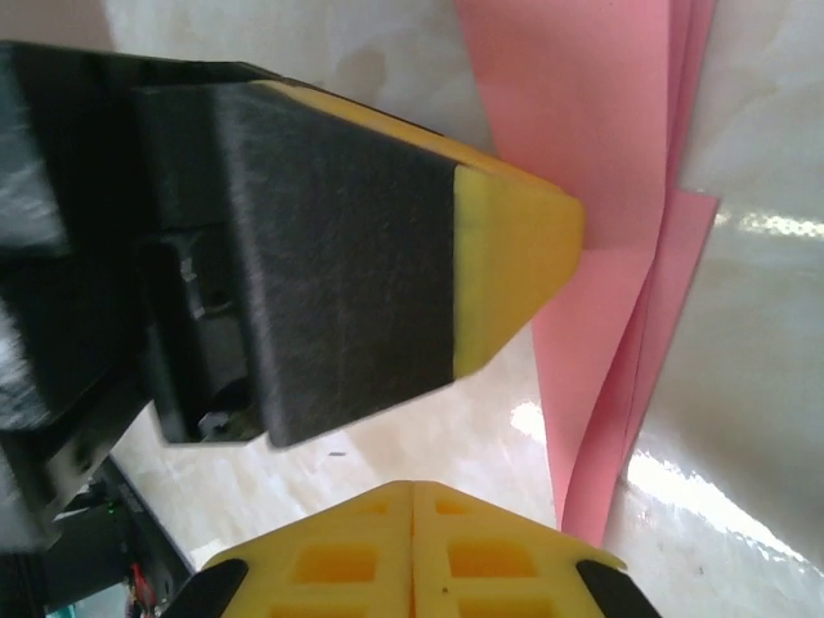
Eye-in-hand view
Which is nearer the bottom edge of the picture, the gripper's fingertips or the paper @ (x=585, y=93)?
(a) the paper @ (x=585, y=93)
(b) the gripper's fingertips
(b) the gripper's fingertips
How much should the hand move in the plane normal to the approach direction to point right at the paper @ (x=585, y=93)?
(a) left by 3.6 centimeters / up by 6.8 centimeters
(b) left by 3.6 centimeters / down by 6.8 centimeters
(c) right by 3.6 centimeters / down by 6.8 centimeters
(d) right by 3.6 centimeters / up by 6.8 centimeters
(d) right by 3.6 centimeters / up by 6.8 centimeters
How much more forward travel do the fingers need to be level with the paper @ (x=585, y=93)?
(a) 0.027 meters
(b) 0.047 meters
(b) 0.047 meters
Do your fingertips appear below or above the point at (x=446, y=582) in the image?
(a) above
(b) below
(a) above
